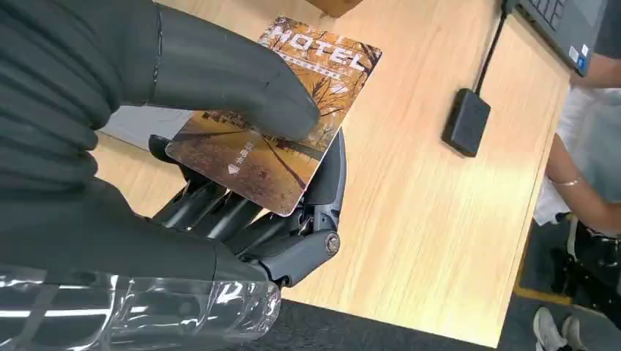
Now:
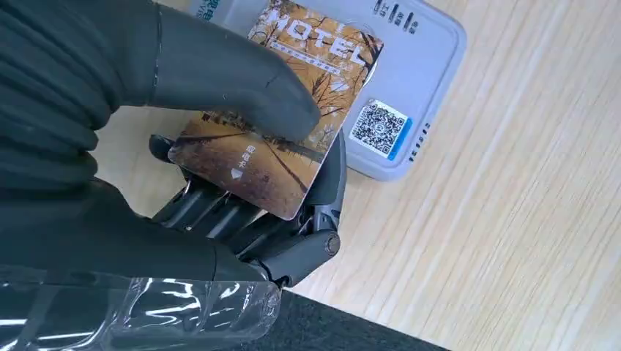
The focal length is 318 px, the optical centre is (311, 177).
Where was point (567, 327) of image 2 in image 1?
[350, 274]
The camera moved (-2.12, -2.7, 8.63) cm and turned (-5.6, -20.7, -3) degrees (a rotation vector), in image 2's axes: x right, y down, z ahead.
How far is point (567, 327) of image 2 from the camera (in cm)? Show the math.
In image 1: (350, 274)
Lens distortion: small
Corrected for the turn = (350, 274) rotated by (5.6, 20.7, 3) degrees = (470, 255)
Parallax in x = 470 - 567 = -97 px
Pixels from centre = 470 - 311 = 159 px
Depth = (focal length * move right - pixels from centre * move ahead) / parallax = (318 * (-2.12) - 159 * 8.63) / (-97) = (-674.16 - 1372.17) / (-97) = -2046.33 / (-97) = 21.1 cm
